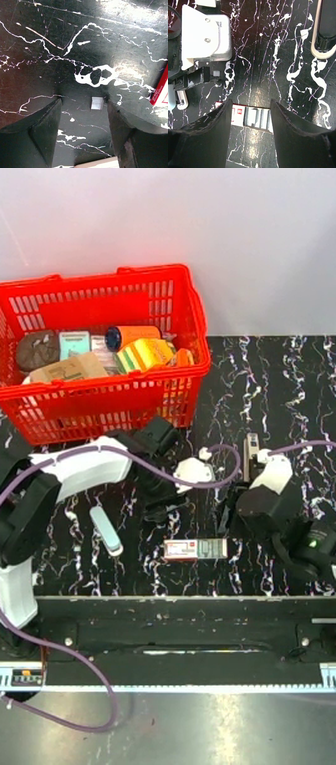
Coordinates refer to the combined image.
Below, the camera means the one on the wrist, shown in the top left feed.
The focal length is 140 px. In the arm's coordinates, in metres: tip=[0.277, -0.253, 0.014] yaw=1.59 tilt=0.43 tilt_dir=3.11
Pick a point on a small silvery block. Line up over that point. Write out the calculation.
Small silvery block: at (97, 104)
Spot straight below the gripper: (84, 101)
Gap right in the image: about 0.014 m
Gap up in the image: about -0.004 m
Image right, in the arm's axes = (cos(yaw), sin(yaw)) = (cos(1.59), sin(1.59)) = (-0.019, 1.000)
Image up, in the arm's axes = (-sin(yaw), cos(yaw)) = (-1.000, -0.019)
Move = gap right * image right + gap up * image up = 0.014 * (-0.019, 1.000) + (-0.004) * (-1.000, -0.019) = (0.004, 0.014) m
New position = tip + move = (0.277, -0.253) + (0.004, 0.014) = (0.281, -0.239) m
Distance to move = sqrt(0.004^2 + 0.014^2) = 0.015 m
Lined up to begin with (within 0.02 m)? 0.015 < 0.02, so yes
